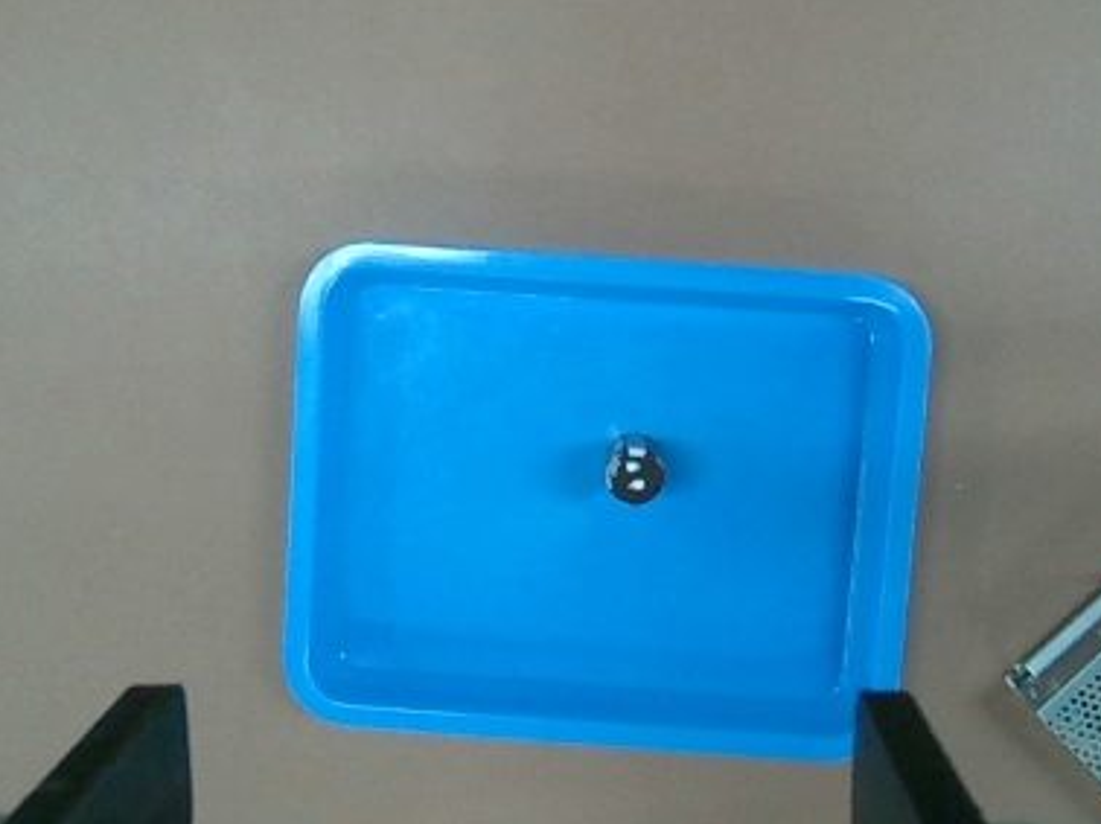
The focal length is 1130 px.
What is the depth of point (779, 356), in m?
0.623
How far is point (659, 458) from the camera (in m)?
0.627
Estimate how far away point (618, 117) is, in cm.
61.7
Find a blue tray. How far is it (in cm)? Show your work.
Pixel: (476, 592)
Edge pixels: (295, 481), (914, 523)
Apparent span = sqrt((914 - 295)^2 + (523 - 481)^2) = 620 px
Real span: about 33.2 cm
Distance from the camera = focal length * real span / apparent span = 1130 * 33.2 / 620 = 60.5 cm
